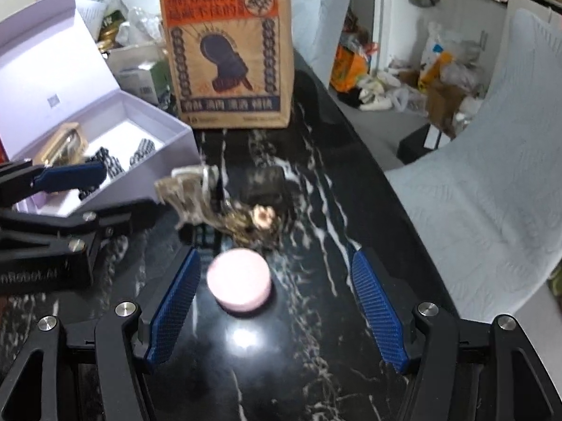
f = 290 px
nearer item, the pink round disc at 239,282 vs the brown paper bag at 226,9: The pink round disc
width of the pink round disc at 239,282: 0.048 metres
